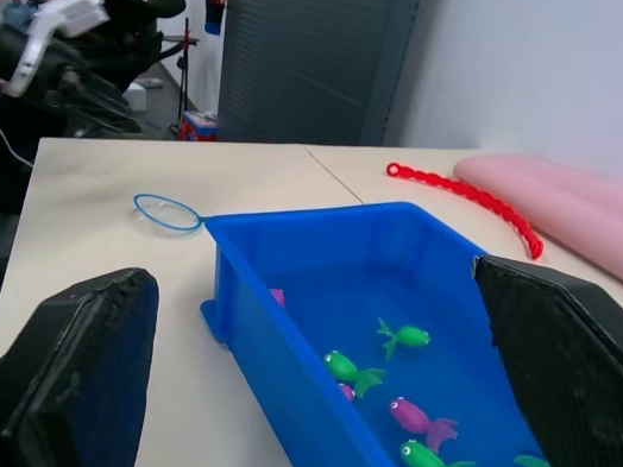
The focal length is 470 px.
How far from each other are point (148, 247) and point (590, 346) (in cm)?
39.0

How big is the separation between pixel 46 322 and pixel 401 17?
3.424ft

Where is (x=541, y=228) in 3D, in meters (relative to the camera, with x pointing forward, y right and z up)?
(0.644, 0.310, 0.006)

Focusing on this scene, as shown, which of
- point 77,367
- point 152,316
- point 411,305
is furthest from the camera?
point 411,305

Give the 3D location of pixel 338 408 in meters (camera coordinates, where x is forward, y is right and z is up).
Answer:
(0.195, 0.011, -0.073)

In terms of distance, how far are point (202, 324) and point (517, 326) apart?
10.88 inches

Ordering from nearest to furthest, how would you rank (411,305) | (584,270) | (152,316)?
(152,316), (411,305), (584,270)

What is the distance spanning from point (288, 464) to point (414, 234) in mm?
215

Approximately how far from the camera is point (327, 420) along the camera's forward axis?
208 mm

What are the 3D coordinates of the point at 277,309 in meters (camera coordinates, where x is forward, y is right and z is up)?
(0.244, -0.018, -0.040)

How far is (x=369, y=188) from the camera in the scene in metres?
0.67

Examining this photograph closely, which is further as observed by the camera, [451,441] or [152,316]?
[451,441]

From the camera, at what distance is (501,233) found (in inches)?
23.69

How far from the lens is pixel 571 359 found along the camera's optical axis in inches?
2.76

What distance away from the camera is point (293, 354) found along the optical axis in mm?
224

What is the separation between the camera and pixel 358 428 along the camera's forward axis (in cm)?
18.7

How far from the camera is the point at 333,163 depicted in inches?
28.94

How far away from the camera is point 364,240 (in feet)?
1.25

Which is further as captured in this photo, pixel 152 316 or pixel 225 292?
pixel 225 292

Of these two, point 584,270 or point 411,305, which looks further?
point 584,270

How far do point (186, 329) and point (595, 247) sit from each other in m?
0.50

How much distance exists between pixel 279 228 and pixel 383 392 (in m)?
0.13

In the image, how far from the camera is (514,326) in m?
0.09
